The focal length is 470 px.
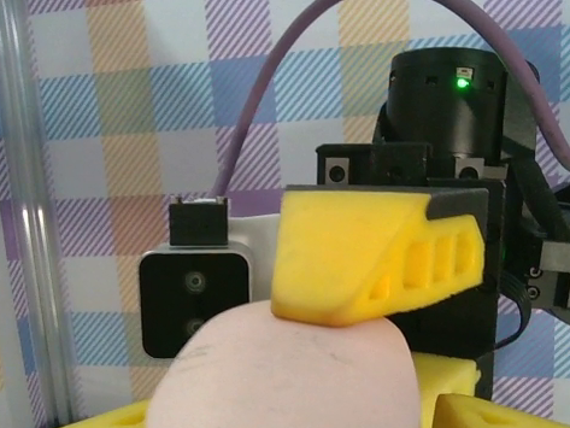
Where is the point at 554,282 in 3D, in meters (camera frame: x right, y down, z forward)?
(0.125, 0.032, 0.211)

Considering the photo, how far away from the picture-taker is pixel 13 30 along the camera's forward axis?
27.28 inches

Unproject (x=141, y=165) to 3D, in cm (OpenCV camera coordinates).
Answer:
(-20.6, -6.8, 69.7)

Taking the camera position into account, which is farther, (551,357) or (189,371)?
(551,357)

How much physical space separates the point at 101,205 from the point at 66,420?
0.348 metres

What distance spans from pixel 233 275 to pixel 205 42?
552 mm

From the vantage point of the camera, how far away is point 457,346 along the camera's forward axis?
0.479 ft

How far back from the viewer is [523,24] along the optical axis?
0.563 metres

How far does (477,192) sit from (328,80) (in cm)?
53.2

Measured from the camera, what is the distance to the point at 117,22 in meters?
0.681

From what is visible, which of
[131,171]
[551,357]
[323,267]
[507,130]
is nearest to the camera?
[323,267]

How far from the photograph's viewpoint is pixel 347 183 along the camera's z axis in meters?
0.169

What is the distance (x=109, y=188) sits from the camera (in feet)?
2.337

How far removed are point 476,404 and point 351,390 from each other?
0.106ft

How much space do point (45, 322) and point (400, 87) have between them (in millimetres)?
694

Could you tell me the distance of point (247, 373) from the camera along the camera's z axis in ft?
0.227

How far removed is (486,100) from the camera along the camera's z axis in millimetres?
213

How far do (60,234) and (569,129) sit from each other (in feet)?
2.374

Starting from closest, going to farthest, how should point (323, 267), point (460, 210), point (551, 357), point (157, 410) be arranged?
point (157, 410) → point (323, 267) → point (460, 210) → point (551, 357)

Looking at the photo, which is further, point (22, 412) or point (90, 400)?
point (90, 400)

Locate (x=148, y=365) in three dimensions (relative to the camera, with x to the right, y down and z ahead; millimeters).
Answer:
(-211, 236, 730)

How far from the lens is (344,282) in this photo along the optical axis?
0.285ft

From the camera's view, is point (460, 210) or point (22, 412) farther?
point (22, 412)
